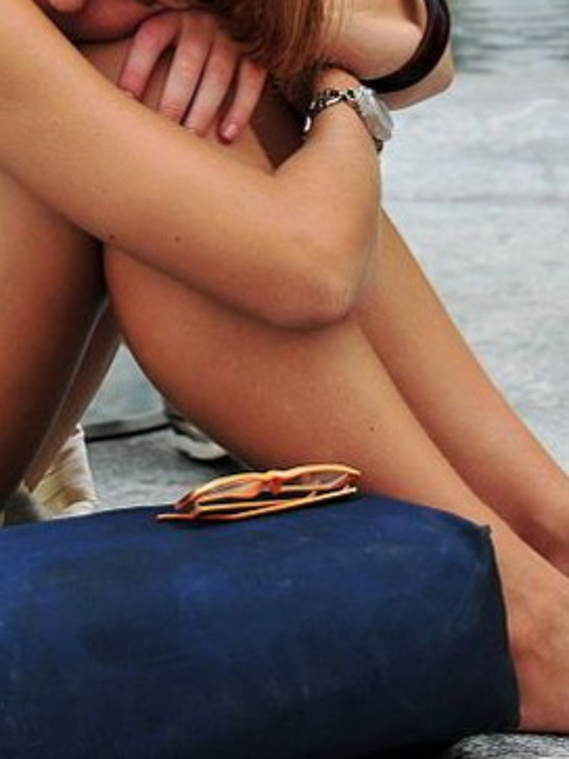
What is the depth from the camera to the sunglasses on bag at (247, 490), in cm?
229.9
